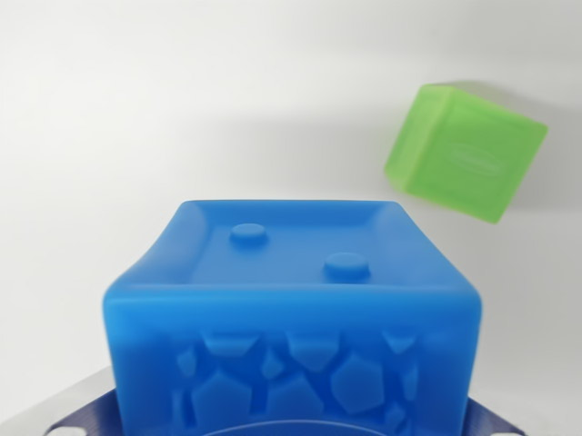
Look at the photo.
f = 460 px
The true width of the green cube @ (464, 152) is 3in.
Between the green cube @ (464, 152) and the blue cube @ (277, 318), the more distant from the lens is the green cube.
